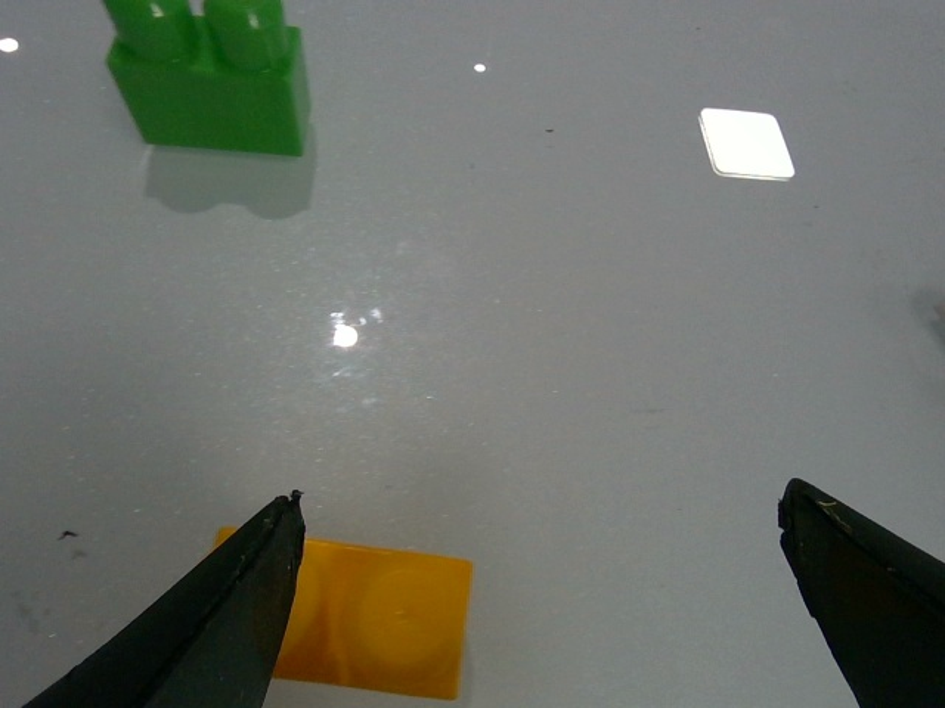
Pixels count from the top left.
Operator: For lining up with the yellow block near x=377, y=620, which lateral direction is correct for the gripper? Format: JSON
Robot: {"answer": "left"}
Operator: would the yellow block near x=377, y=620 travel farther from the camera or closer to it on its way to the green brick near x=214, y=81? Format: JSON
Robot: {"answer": "farther"}
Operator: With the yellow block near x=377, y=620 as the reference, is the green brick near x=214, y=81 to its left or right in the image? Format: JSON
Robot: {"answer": "left"}
